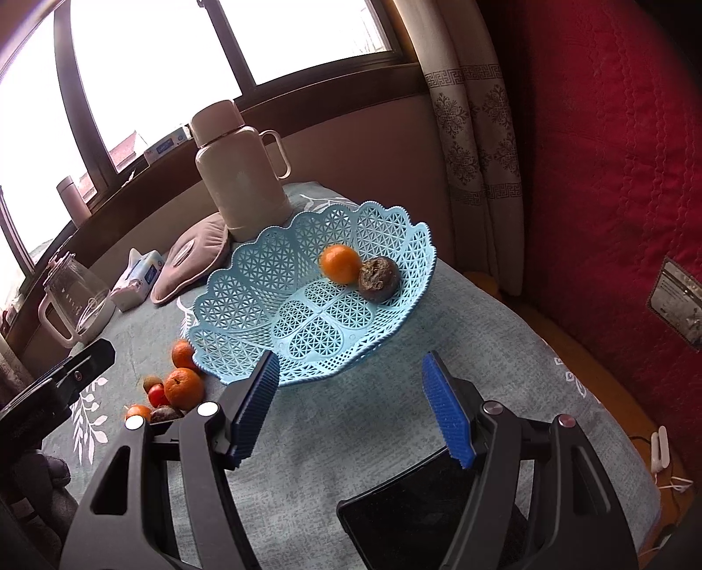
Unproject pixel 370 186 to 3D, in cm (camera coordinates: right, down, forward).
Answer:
(7.1, -31.4, 79.1)

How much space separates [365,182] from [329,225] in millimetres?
549

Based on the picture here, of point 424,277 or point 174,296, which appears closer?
point 424,277

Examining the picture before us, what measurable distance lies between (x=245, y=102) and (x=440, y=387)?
84.0 centimetres

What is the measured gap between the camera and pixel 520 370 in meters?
0.140

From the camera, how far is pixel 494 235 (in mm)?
866

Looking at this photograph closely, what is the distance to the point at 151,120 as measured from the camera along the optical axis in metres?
0.535

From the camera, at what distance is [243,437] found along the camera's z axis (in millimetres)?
72

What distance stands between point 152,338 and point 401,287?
0.350 meters

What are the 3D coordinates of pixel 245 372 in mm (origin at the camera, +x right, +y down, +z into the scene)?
(-77, 64, 186)

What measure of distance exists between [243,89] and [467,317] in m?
0.819

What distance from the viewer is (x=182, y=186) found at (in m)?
0.567

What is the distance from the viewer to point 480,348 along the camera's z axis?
0.164 meters

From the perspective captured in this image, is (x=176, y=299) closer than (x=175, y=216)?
Yes

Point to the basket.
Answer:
[228,281]

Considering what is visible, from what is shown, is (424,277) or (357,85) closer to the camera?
(424,277)

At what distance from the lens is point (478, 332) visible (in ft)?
0.568

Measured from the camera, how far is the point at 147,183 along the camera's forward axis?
0.517m
